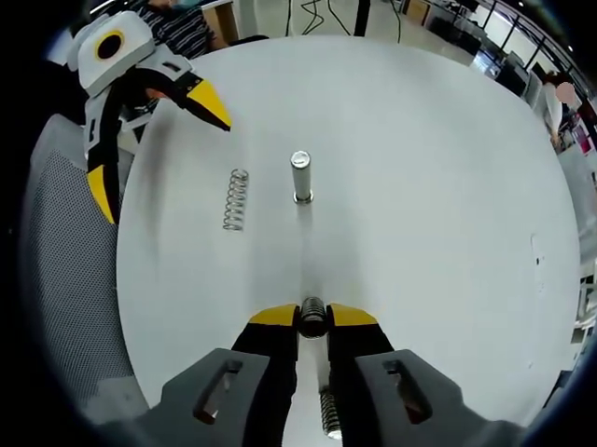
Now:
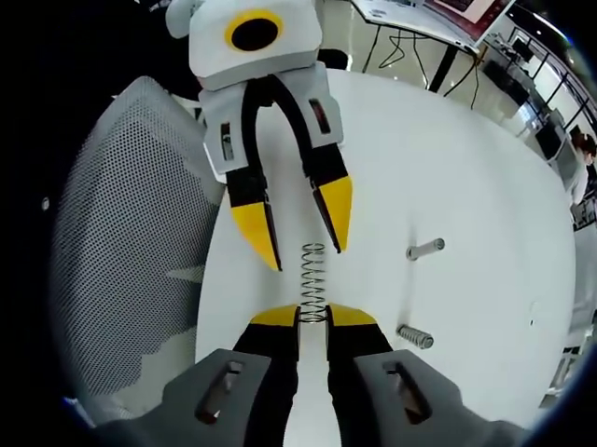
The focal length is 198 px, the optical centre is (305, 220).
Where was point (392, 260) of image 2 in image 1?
[272, 206]
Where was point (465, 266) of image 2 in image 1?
[404, 195]
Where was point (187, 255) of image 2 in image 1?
[106, 256]
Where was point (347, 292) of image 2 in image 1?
[221, 258]
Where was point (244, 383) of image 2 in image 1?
on the gripper
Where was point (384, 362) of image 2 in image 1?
on the gripper
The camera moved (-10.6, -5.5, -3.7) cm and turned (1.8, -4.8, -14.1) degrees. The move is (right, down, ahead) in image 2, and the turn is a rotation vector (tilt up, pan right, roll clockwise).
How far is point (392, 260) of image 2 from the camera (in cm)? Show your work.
Match in image 1: (272, 206)
Lens distortion: too large to triangulate
Depth by eye ≈ 20.1 cm
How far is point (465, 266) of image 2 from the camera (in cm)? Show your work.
Match in image 1: (404, 195)
Lens distortion: too large to triangulate
Depth by eye ≈ 19.3 cm
